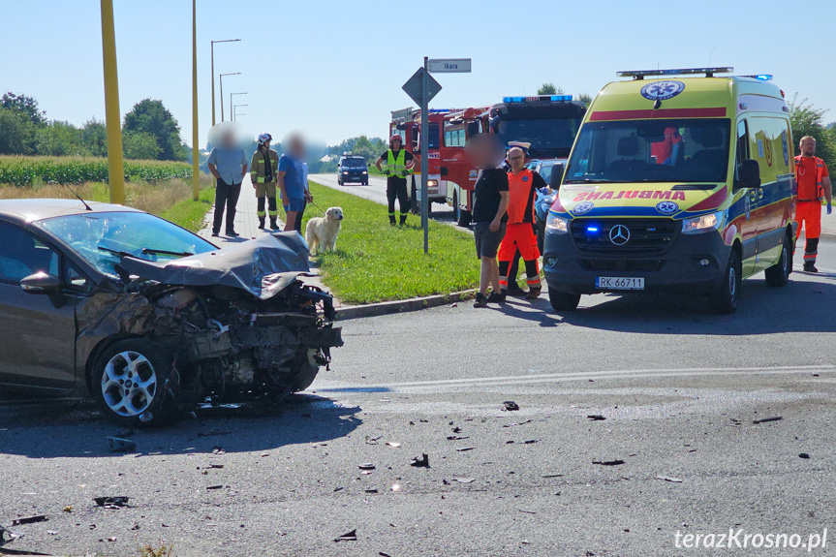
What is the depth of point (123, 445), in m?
5.62
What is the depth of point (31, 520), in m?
4.33
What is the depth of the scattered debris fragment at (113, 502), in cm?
457.0
